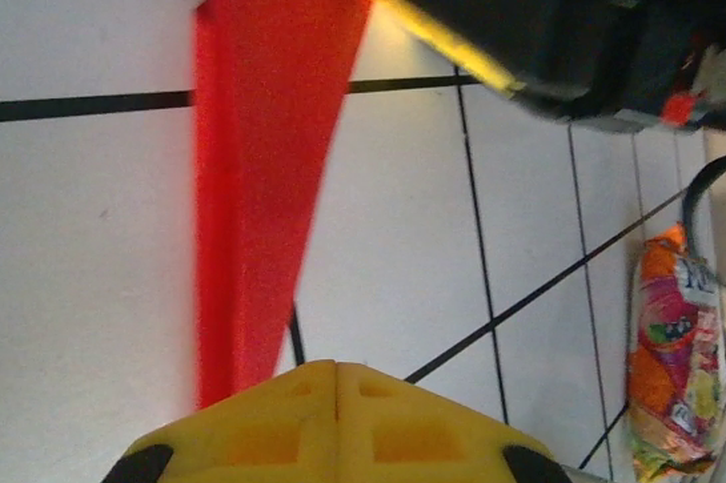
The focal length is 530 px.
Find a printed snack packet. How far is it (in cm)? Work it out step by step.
Pixel: (673, 363)
Opposite edges: (674, 228), (674, 473)
Size in the image = 473 - 228 = 245 px
True size ≈ 14.1 cm
Distance = focal length · true size / size in the image = 530 · 14.1 / 245 = 30.5 cm
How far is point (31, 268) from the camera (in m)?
0.103
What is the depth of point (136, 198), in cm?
11.8
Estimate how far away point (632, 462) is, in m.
0.316
